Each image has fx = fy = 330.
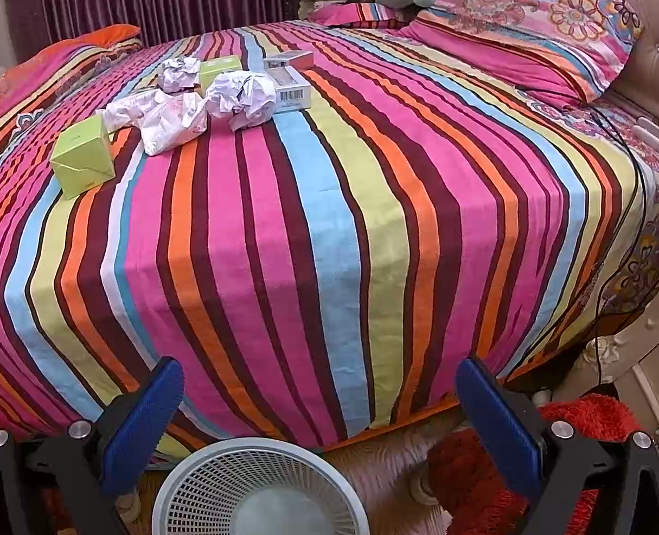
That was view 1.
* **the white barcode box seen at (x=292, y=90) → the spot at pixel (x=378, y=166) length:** 6 inches
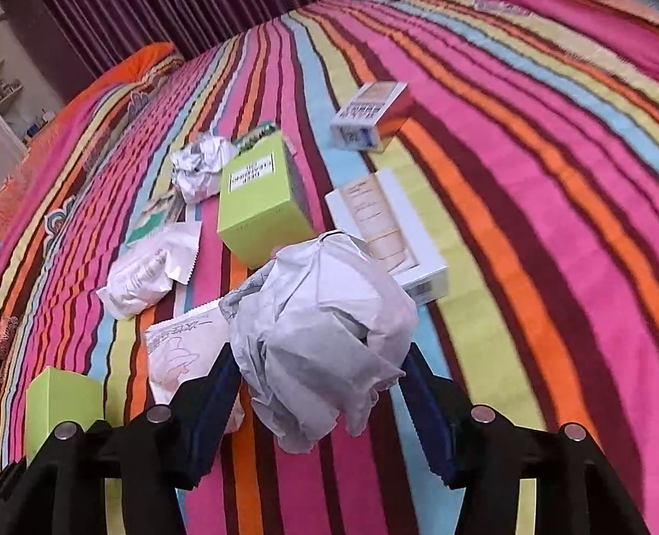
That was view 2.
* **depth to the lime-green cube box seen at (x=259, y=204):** 8 inches
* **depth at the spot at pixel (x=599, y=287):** 6 inches
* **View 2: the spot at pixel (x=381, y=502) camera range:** 5 inches
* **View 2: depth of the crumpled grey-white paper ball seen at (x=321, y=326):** 3 inches
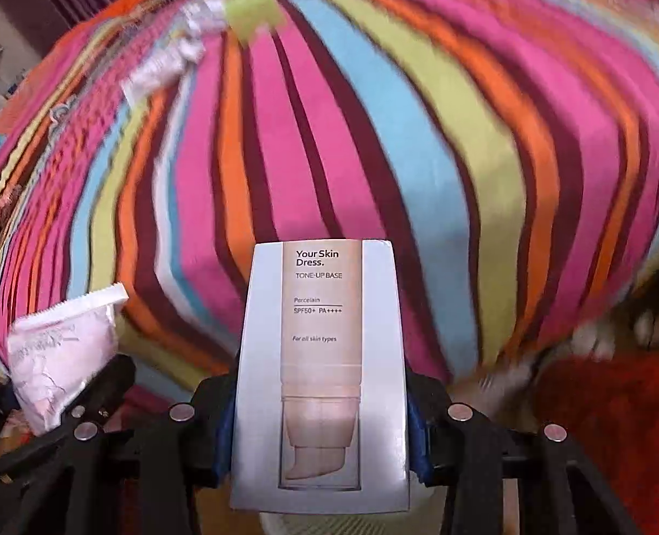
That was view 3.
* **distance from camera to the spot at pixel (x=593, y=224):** 6 inches
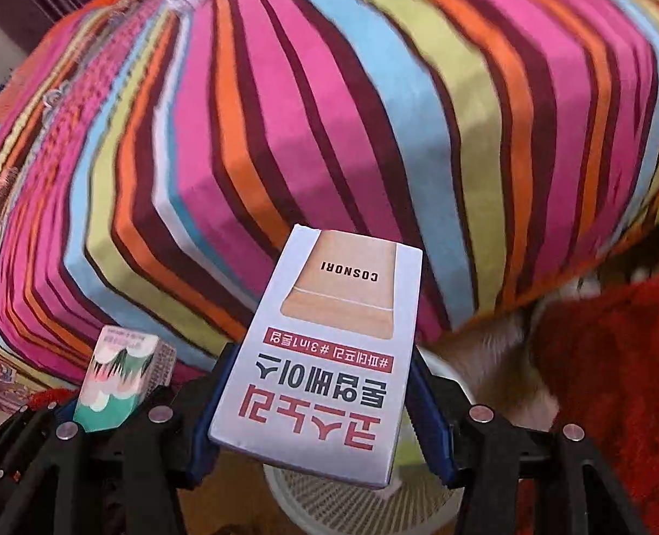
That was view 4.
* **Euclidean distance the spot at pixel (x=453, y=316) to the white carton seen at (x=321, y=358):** 10 inches
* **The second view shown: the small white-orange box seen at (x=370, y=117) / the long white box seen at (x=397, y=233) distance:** 5 inches
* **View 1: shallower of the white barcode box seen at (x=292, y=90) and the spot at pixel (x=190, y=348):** The spot at pixel (x=190, y=348)
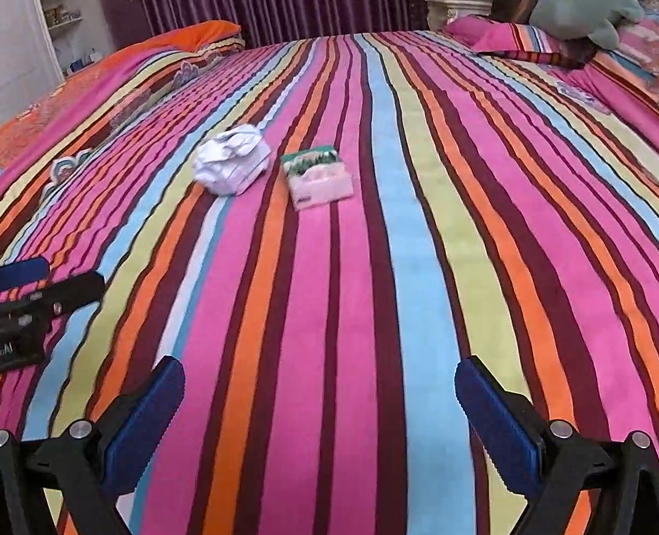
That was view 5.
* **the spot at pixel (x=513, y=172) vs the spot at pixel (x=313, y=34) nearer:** The spot at pixel (x=513, y=172)
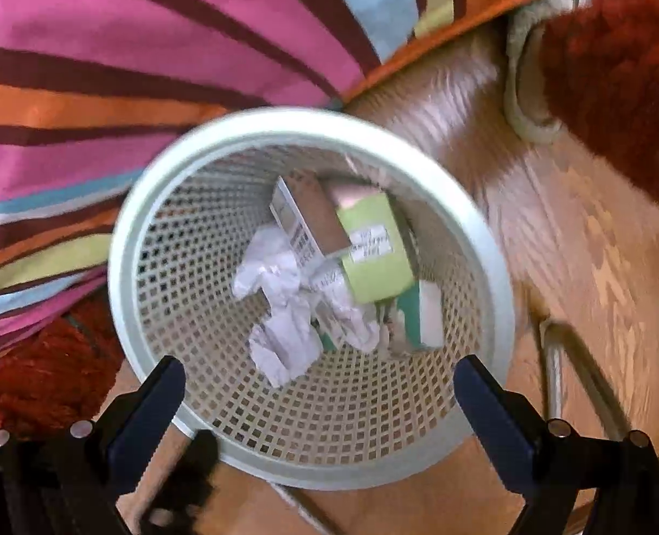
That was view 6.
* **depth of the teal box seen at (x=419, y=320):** 9 inches
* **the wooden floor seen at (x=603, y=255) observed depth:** 13 inches
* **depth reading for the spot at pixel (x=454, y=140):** 13 inches
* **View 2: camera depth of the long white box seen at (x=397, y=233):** 7 inches
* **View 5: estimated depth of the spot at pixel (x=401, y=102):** 17 inches
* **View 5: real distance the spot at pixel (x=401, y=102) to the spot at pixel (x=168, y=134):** 15 inches
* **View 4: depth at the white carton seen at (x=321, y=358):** 3 inches
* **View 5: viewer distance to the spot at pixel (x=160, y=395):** 3 inches
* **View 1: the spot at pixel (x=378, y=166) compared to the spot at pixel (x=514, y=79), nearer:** The spot at pixel (x=378, y=166)
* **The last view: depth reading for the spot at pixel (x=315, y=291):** 12 inches
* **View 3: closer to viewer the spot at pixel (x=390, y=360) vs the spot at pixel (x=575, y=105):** The spot at pixel (x=390, y=360)
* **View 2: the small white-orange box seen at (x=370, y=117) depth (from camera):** 10 inches
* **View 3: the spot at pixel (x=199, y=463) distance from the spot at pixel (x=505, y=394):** 22 inches
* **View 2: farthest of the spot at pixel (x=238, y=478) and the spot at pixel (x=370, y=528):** The spot at pixel (x=238, y=478)
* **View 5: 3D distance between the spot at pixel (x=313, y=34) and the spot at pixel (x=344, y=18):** 11 inches
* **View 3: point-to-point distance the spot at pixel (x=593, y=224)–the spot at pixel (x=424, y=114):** 5 inches
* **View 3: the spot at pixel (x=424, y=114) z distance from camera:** 6 inches
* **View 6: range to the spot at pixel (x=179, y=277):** 10 inches
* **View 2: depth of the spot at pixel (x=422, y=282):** 6 inches
